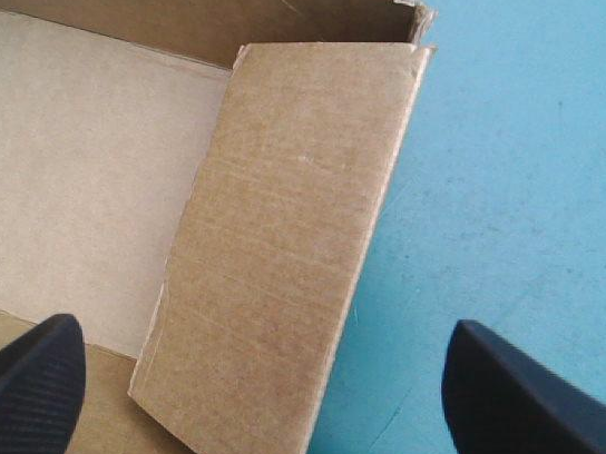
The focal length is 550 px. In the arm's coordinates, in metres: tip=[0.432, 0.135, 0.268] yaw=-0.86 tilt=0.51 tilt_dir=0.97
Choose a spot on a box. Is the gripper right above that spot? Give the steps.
Box: at (150, 154)
Spot straight below the gripper: (288, 331)
Offset right in the picture: about -0.092 m
Offset up in the picture: about 0.090 m
Picture right, in the arm's axes = (cos(yaw), sin(yaw)) = (cos(-0.86), sin(-0.86)) = (0.652, -0.758)
Picture up, in the arm's axes = (-sin(yaw), cos(yaw)) = (0.758, 0.652)
Move = offset right * picture right + offset up * picture up = -0.092 * (0.652, -0.758) + 0.090 * (0.758, 0.652) = (0.008, 0.128) m
Goal = tip + move = (0.432, 0.135) + (0.008, 0.128) = (0.440, 0.263) m
Distance to move = sqrt(0.008^2 + 0.128^2) = 0.128 m
Lined up (within 0.02 m)? 0.128 >= 0.02, so no
